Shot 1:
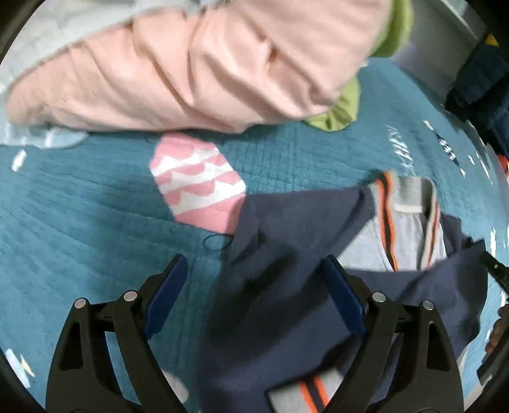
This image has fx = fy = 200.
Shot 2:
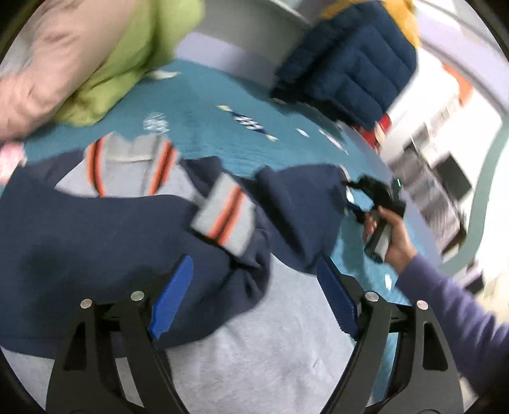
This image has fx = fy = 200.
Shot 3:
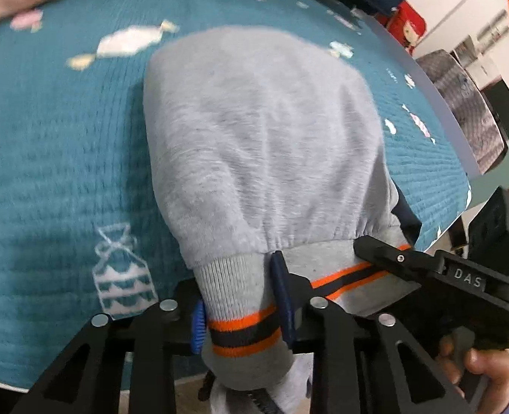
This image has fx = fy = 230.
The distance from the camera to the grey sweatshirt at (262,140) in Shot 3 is 12.9cm.
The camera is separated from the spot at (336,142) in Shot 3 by 16.0cm.
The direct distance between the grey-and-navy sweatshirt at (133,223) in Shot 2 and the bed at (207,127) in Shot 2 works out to 25.2cm.
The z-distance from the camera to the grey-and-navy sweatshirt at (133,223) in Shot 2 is 16.3cm.
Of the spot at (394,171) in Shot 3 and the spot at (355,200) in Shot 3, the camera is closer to the spot at (355,200) in Shot 3.
